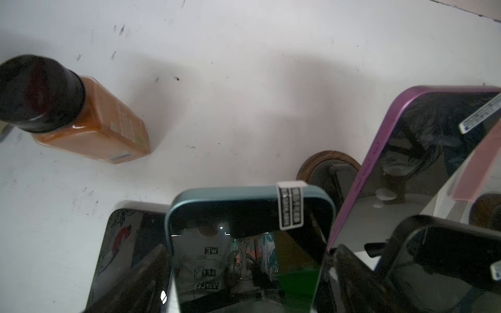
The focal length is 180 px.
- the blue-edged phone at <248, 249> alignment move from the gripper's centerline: right: 0.0 centimetres / up: 1.8 centimetres
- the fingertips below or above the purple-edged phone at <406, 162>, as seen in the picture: below
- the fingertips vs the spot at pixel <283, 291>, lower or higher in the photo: higher
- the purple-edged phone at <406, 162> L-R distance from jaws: right: 10.0 centimetres
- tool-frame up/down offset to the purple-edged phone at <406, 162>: up: 3.3 centimetres
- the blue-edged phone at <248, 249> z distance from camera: 7.7 centimetres
